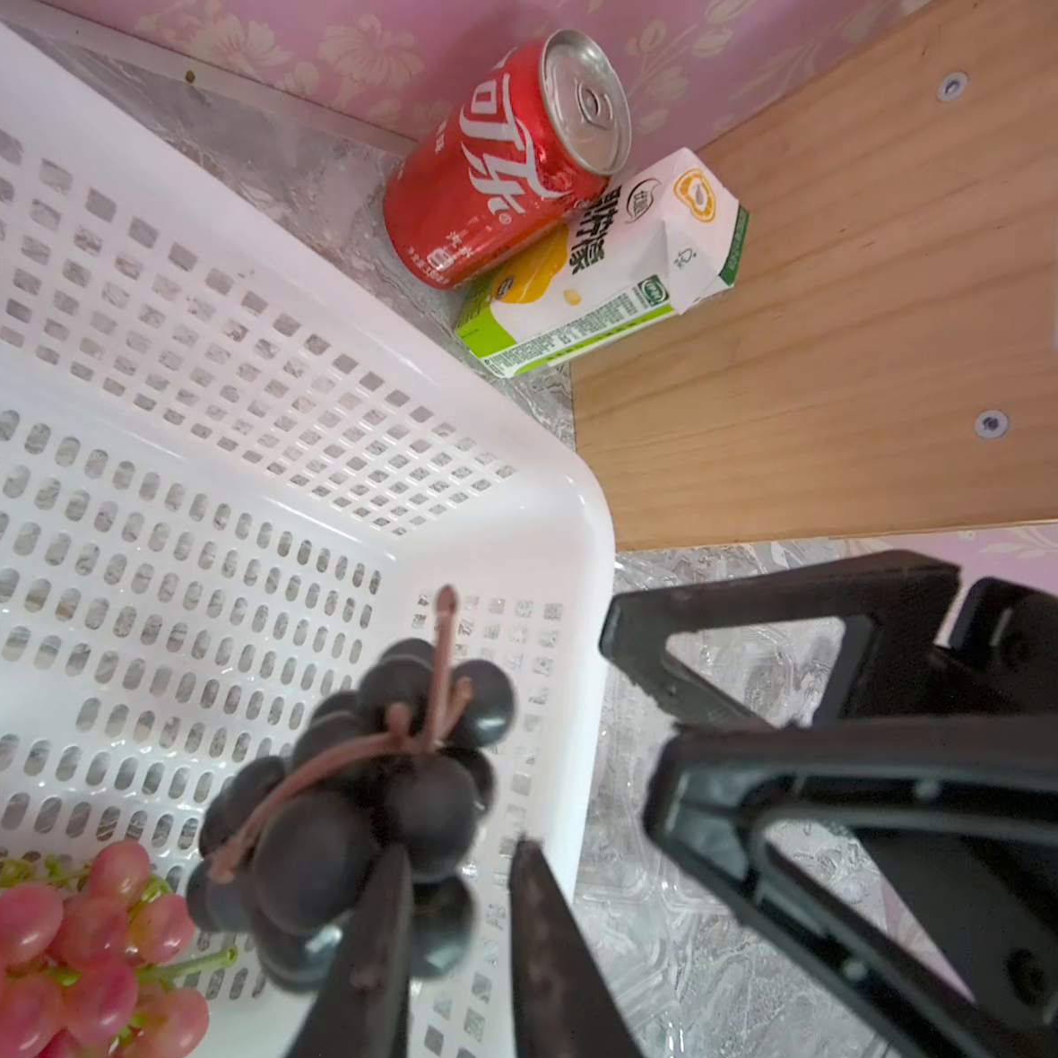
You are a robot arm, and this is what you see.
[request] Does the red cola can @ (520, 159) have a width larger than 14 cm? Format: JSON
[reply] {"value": false}
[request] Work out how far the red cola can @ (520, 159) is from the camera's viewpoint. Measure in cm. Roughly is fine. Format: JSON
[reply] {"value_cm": 24}
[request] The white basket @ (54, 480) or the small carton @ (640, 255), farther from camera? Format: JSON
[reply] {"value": "small carton"}
